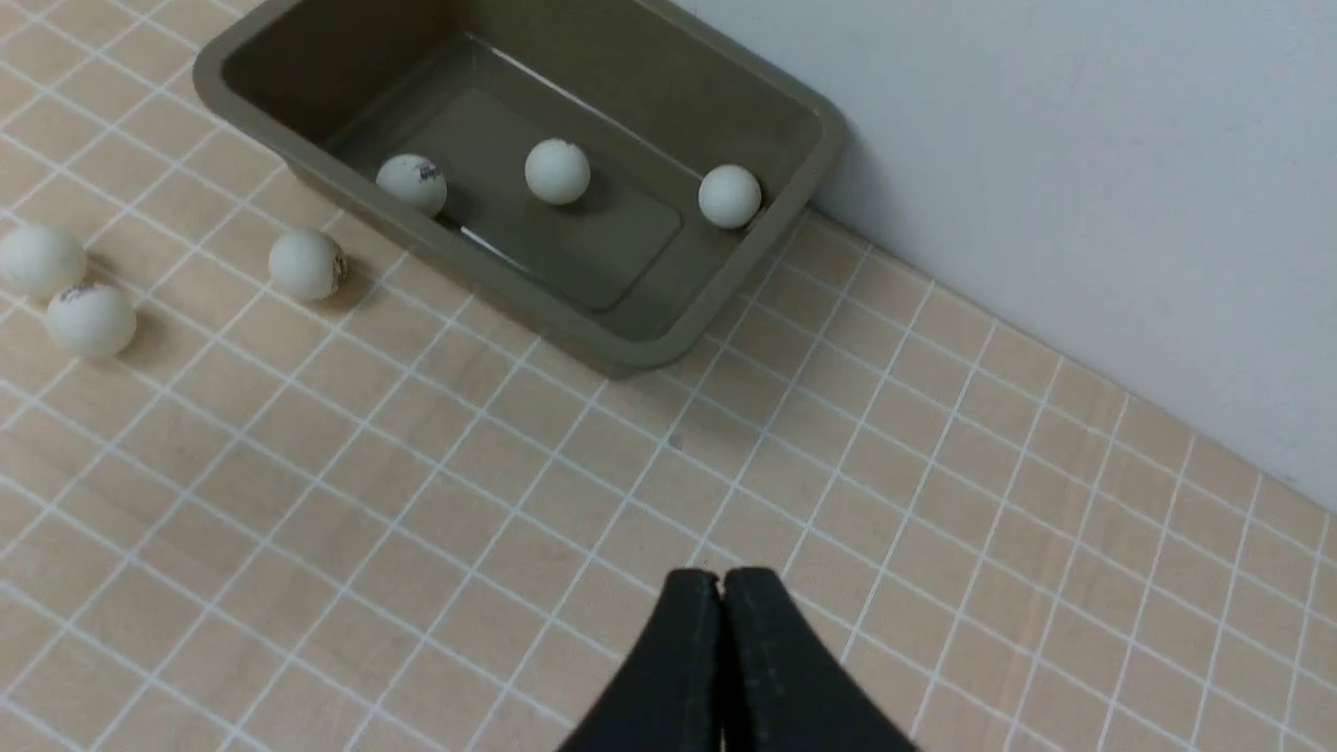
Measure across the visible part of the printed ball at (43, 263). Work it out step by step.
Physical size ≈ 3.8 cm
Edge pixels: (43, 225), (43, 298)
Size in pixels = 298 − 225 = 73 px
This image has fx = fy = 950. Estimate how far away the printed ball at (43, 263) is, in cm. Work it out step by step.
Distance = focal length × physical size / size in pixels = 950 × 3.8 / 73 = 49.5 cm
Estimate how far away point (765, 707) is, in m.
0.08
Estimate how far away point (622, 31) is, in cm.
59.1
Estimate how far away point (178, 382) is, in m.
0.51
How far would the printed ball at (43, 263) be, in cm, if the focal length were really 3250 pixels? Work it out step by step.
Distance = focal length × physical size / size in pixels = 3250 × 3.8 / 73 = 169.2 cm
